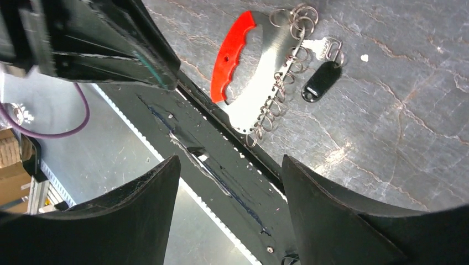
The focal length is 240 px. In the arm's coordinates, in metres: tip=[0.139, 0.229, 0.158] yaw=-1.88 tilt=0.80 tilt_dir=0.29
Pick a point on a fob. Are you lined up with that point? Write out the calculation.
Fob: at (326, 75)
Going straight down, the gripper lands at: (296, 119)
Gap right in the image ≈ 0.030 m
Gap up in the image ≈ 0.050 m
Image right, in the arm's axes = (cos(yaw), sin(yaw)) = (cos(-1.88), sin(-1.88)) = (-0.304, -0.953)
Image up, in the arm's axes = (-sin(yaw), cos(yaw)) = (0.953, -0.304)
Move = gap right × image right + gap up × image up = 0.030 × (-0.304, -0.953) + 0.050 × (0.953, -0.304) = (0.039, -0.044) m
New position = tip + move = (0.139, 0.229) + (0.039, -0.044) = (0.178, 0.185) m
Distance to move = √(0.039² + (-0.044)²) = 0.059 m
Lined up (within 0.02 m)? 0.059 ≥ 0.02, so no
